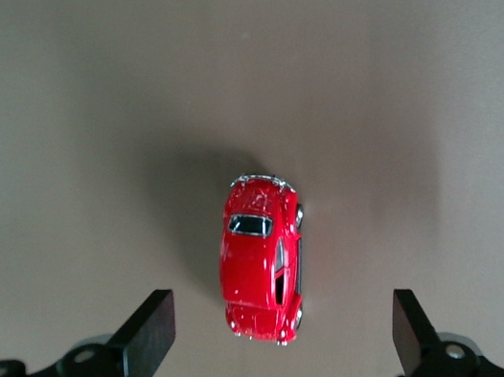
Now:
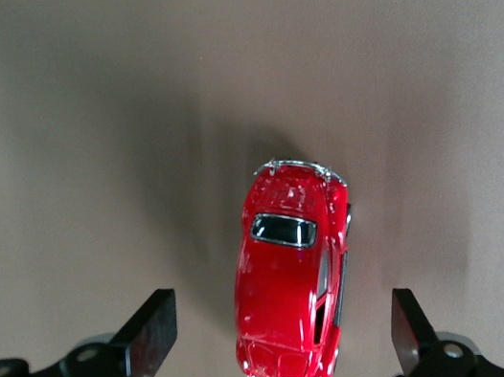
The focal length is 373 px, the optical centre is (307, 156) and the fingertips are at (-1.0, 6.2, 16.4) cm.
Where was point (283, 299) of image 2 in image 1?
[254, 275]
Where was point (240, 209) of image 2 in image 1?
[221, 210]
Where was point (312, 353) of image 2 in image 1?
[278, 313]
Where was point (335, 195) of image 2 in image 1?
[287, 199]
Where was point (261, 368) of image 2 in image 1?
[243, 328]
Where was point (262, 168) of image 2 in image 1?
[236, 181]
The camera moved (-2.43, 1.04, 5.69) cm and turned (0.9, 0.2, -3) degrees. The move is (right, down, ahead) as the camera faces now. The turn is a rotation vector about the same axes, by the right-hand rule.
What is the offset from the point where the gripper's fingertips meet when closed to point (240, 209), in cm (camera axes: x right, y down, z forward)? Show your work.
Same point in image 1: (221, 210)
Lens distortion: small, but there's too little parallax to triangulate reliably
Estimated depth ~ 17.9 cm
Right of the camera = (x - centre x) * depth / focal length = (240 - 307) * 17.9 / 373 = -3.2 cm
Down from the camera = (y - centre y) * depth / focal length = (209 - 156) * 17.9 / 373 = 2.5 cm
Offset = (right, down, depth) - fingertips = (-3.2, 2.5, 17.9) - (-1.0, 6.2, 16.4) = (-2.2, -3.7, 1.5) cm
Would the fingertips close on that exact spot? no
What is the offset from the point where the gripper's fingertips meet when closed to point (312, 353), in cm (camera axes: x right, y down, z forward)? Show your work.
Same point in image 1: (278, 313)
Lens distortion: small
With the camera's turn undone = (278, 313) rotated by (-0.9, -0.2, 3) degrees = (268, 318)
Disparity in x = 268 - 312 = -44 px
Pixels from centre = 268 - 307 = -39 px
Depth = (focal length * move right - pixels from centre * move ahead) / disparity = (373 * (-2.43) - (-39) * 5.69) / (-44) = (-906.39 - (-221.91)) / (-44) = -684.48 / (-44) = 15.6 cm
Right of the camera = (x - centre x) * depth / focal length = (312 - 307) * 15.6 / 373 = 0.2 cm
Down from the camera = (y - centre y) * depth / focal length = (353 - 156) * 15.6 / 373 = 8.2 cm
Offset = (right, down, depth) - fingertips = (0.2, 8.2, 15.6) - (-1.0, 6.2, 16.4) = (1.2, 2.0, -0.8) cm
Would the fingertips close on that exact spot? no
